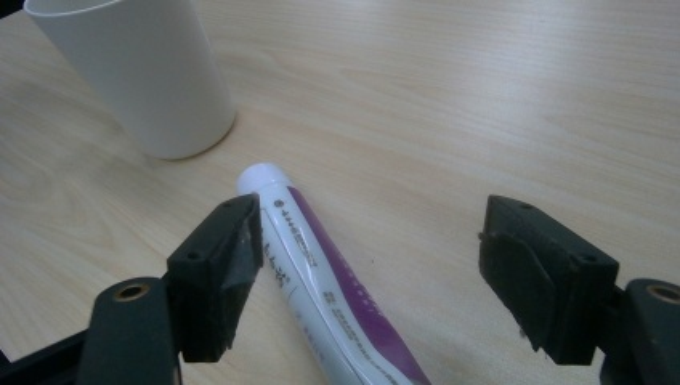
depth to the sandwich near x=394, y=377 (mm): Can't see any sandwich.
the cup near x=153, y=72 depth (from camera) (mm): 182
